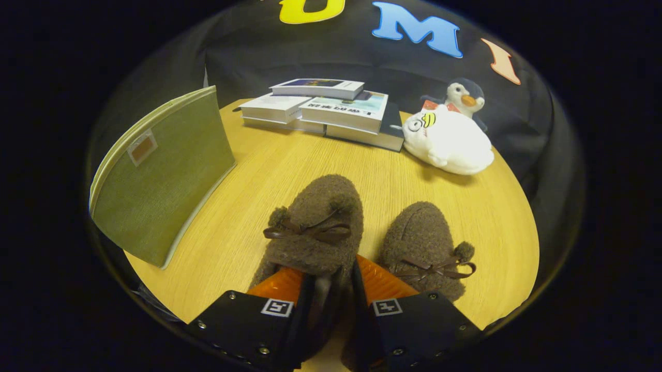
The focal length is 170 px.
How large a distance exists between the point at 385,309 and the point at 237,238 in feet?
0.657

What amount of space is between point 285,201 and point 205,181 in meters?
0.143

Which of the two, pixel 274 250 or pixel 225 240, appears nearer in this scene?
pixel 274 250

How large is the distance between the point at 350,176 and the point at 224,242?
8.60 inches

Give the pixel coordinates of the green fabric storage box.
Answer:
[165, 175]

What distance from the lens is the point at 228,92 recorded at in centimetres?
58.9

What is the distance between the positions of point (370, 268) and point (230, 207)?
21.5 centimetres

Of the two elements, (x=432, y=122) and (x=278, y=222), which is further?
(x=432, y=122)

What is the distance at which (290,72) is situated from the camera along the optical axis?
1.668 feet

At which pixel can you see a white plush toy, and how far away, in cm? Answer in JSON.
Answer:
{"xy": [449, 141], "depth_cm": 22.8}

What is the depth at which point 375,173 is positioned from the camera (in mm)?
269

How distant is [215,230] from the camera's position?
7.60 inches

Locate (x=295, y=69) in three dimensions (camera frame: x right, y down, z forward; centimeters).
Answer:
(-16.7, -57.3, 49.6)

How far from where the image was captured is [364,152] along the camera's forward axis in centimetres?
30.1

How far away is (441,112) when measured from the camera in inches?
9.65

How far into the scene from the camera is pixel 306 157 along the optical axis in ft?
0.948

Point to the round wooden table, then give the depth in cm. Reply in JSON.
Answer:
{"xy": [290, 170], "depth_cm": 26.9}

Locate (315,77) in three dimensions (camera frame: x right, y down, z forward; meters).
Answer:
(-0.084, -0.523, 0.522)

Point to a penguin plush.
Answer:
(465, 96)

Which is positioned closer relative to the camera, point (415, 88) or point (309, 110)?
point (309, 110)

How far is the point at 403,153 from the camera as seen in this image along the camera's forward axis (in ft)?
0.998
